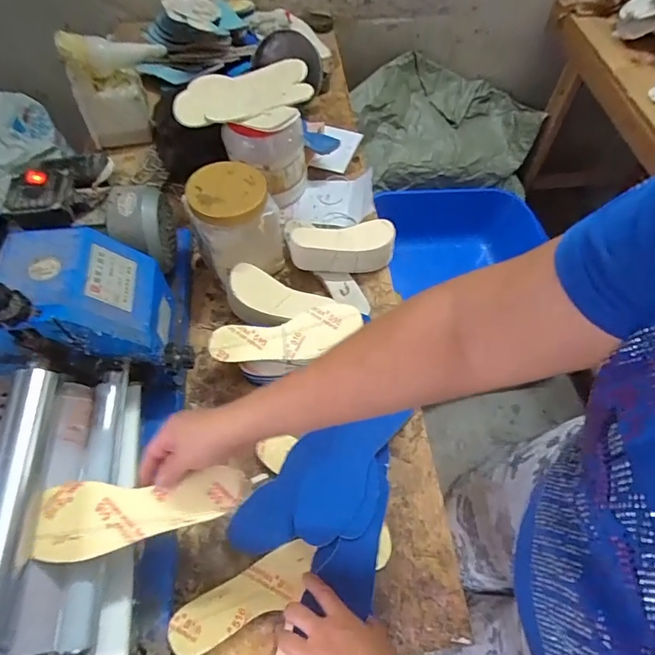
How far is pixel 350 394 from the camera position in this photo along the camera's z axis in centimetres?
37.9

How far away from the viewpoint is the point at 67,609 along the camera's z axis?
45.0 centimetres

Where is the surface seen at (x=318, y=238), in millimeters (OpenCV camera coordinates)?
(-15, -146, 745)

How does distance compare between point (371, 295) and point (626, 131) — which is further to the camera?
point (626, 131)

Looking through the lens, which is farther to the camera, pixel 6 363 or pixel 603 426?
pixel 6 363

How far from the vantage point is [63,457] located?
503 millimetres

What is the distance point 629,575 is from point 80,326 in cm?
51.5

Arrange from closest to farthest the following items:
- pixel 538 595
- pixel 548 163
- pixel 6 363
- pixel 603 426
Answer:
pixel 603 426, pixel 538 595, pixel 6 363, pixel 548 163

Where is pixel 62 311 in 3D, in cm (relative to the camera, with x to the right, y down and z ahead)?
(-28.4, -1.7, 48.7)

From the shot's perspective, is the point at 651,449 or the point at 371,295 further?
the point at 371,295

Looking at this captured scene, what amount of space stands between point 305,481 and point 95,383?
303 mm

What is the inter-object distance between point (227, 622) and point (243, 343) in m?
0.342

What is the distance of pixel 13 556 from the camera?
0.432 meters

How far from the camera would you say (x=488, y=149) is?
1.510m

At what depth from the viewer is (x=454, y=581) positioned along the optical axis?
570 mm

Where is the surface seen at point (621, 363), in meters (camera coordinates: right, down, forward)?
(0.163, 0.020, 0.252)

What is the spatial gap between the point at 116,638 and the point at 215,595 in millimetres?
108

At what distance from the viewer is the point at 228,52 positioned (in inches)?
40.56

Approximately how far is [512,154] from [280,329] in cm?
123.9

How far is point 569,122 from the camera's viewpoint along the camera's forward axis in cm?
139.1

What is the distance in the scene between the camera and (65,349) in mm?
533

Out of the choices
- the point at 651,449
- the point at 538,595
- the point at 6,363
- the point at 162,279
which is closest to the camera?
the point at 651,449

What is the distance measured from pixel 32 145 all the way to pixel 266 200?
3.301 ft
